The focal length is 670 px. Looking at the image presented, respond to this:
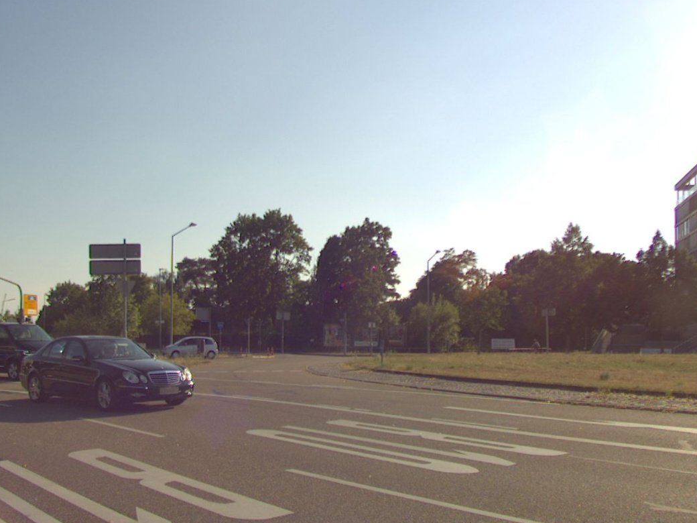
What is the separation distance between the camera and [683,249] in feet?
229

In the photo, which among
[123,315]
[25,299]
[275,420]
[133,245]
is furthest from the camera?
[123,315]

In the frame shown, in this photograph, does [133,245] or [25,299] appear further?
[25,299]

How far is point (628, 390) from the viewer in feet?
49.7

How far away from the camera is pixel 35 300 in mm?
47281

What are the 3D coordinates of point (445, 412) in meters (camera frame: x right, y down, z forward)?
(1.77, 2.73, 12.48)

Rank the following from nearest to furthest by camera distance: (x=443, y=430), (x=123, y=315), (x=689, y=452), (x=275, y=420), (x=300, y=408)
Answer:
(x=689, y=452), (x=443, y=430), (x=275, y=420), (x=300, y=408), (x=123, y=315)

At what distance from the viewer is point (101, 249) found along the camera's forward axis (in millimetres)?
25450

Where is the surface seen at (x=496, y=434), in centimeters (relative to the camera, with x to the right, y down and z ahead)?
(211, 243, 975)

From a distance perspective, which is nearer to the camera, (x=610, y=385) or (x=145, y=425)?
(x=145, y=425)

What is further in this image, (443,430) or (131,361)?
(131,361)

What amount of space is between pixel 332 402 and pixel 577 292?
2259 inches

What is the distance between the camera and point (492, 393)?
1590 centimetres

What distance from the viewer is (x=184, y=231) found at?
52.2 metres

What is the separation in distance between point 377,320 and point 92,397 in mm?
68015

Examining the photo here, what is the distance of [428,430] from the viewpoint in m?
10.1

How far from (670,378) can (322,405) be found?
10.6m

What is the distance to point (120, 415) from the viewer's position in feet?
38.6

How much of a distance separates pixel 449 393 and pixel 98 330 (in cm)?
4586

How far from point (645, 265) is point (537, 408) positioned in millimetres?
64091

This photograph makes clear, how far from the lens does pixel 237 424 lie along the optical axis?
10.7m

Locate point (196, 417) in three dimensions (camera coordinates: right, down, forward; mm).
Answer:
(-2697, 2684, 11507)

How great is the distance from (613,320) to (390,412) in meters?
61.0
